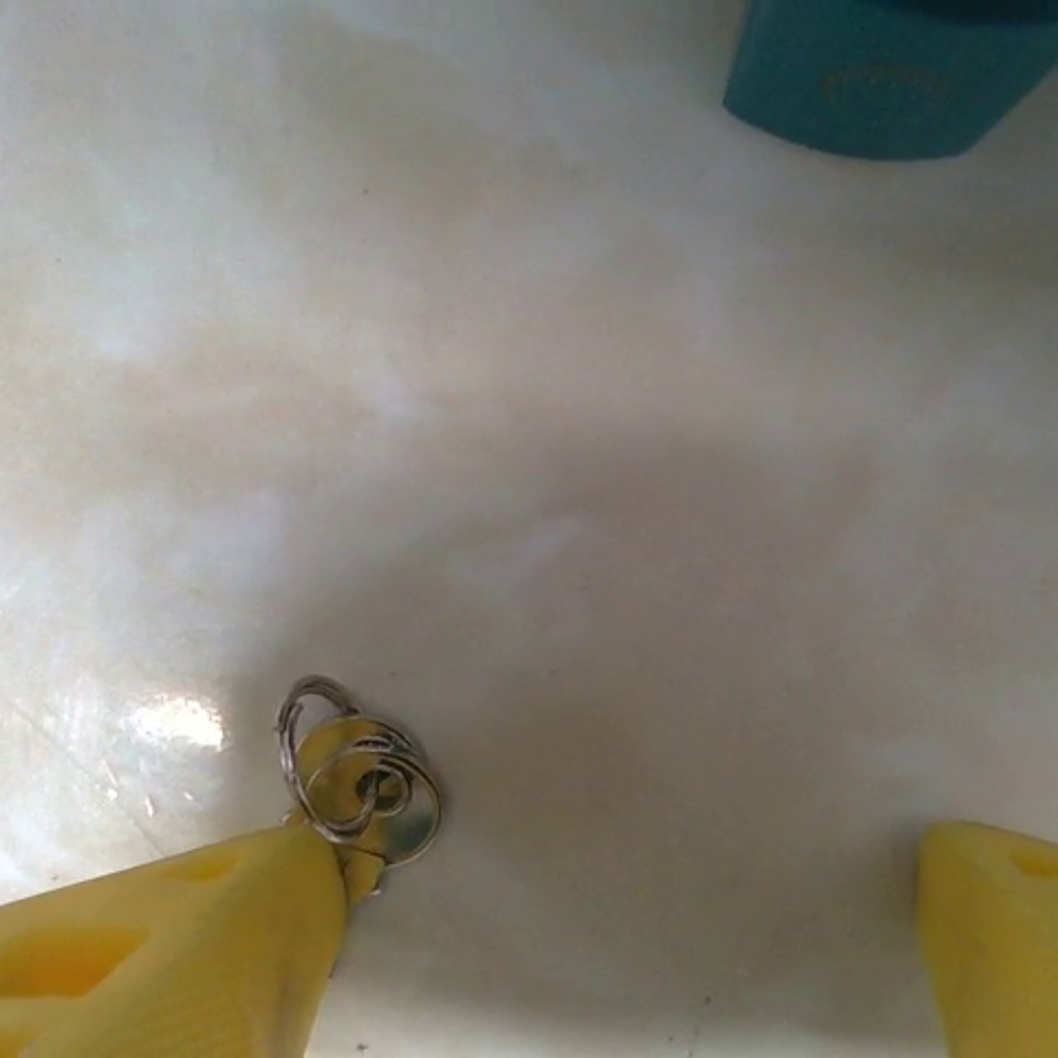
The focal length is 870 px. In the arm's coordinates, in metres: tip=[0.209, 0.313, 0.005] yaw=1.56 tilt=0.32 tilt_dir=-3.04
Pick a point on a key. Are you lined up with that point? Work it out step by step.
Key: at (362, 790)
Where the gripper would land: (623, 865)
Error right in the picture ~ -0.027 m
Error up in the picture ~ 0.009 m
Picture right, in the arm's axes = (cos(yaw), sin(yaw)) = (cos(1.56), sin(1.56)) = (0.011, 1.000)
Picture up, in the arm's axes = (-sin(yaw), cos(yaw)) = (-1.000, 0.011)
Move = error right * picture right + error up * picture up = -0.027 * (0.011, 1.000) + 0.009 * (-1.000, 0.011) = (-0.009, -0.027) m
Target = tip + move = (0.209, 0.313) + (-0.009, -0.027) = (0.200, 0.286) m
Length of the move = sqrt((-0.009)**2 + (-0.027)**2) = 0.028 m
Lined up (within 0.02 m)? 0.028 >= 0.02, so no
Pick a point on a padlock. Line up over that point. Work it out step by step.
Padlock: at (893, 76)
Where the gripper would land: (623, 865)
Error right in the picture ~ 0.022 m
Error up in the picture ~ 0.074 m
Picture right, in the arm's axes = (cos(yaw), sin(yaw)) = (cos(1.56), sin(1.56)) = (0.011, 1.000)
Picture up, in the arm's axes = (-sin(yaw), cos(yaw)) = (-1.000, 0.011)
Move = error right * picture right + error up * picture up = 0.022 * (0.011, 1.000) + 0.074 * (-1.000, 0.011) = (-0.074, 0.023) m
Target = tip + move = (0.209, 0.313) + (-0.074, 0.023) = (0.135, 0.336) m
Length of the move = sqrt((-0.074)**2 + 0.023**2) = 0.077 m
Already lined up (within 0.02 m)? 0.077 >= 0.02, so no
